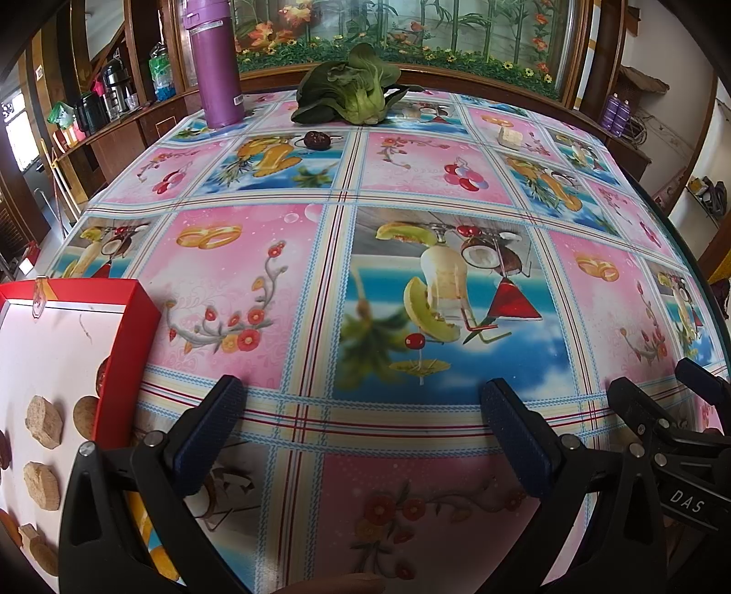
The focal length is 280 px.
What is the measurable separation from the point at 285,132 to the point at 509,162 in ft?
0.830

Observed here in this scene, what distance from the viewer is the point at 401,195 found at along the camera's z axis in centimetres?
19.3

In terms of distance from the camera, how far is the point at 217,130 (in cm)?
30.6

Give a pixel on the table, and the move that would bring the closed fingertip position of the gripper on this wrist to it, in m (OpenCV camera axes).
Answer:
(434,192), offset (0.055, -0.117, 0.067)

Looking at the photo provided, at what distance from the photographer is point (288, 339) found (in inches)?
4.97

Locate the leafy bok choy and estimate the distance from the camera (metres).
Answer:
(361,92), 0.243 metres

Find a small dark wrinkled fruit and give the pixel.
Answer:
(318, 140)

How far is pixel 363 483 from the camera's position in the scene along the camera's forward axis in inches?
3.55

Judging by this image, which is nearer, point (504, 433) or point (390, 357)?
point (504, 433)

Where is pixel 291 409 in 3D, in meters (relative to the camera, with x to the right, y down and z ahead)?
(-0.029, 0.045, 0.107)

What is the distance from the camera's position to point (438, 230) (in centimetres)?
17.2

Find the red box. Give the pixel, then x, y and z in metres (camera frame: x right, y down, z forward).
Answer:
(128, 347), at (-0.112, 0.023, 0.099)

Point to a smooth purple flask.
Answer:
(219, 69)

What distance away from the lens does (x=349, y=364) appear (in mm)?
120

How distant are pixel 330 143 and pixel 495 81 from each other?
1149 millimetres

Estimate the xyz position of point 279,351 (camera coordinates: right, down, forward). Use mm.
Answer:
(-38, 23, 123)

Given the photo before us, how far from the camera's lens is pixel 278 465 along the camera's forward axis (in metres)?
0.093

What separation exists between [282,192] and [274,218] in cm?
3.3

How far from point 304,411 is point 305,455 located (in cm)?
1.9

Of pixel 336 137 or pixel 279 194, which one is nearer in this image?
pixel 279 194

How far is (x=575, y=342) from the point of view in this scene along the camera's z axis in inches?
4.93

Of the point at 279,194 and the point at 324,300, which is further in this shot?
the point at 279,194
